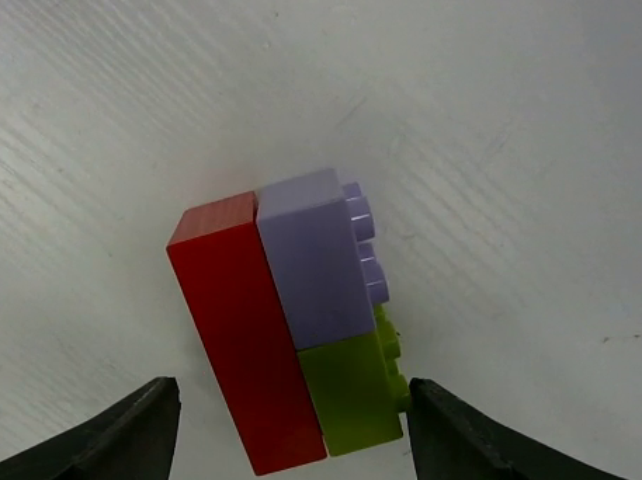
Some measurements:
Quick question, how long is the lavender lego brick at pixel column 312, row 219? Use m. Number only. 0.039
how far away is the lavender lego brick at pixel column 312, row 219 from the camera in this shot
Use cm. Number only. 11.1
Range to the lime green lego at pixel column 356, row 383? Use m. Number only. 0.126
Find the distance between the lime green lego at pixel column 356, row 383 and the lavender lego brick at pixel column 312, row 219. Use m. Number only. 0.039
